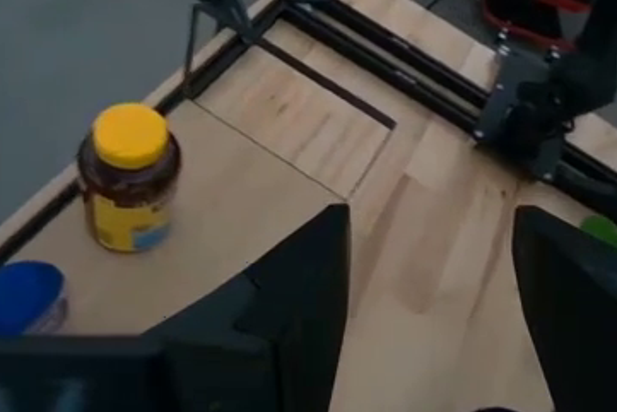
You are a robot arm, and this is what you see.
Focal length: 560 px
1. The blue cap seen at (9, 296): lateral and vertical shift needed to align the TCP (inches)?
left: 9.6in and down: 6.0in
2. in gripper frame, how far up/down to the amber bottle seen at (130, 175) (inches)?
down: 4.0in
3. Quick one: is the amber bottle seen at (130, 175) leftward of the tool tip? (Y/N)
Y
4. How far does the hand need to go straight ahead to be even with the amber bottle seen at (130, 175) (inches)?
10.1in
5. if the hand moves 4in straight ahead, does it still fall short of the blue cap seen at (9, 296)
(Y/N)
Y
